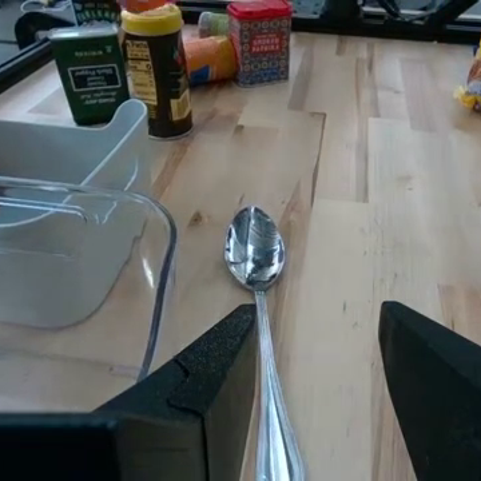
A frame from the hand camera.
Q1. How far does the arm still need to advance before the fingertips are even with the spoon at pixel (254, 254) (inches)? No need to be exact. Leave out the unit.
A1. 6

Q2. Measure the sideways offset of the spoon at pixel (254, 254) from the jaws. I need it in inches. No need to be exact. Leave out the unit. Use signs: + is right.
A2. -1

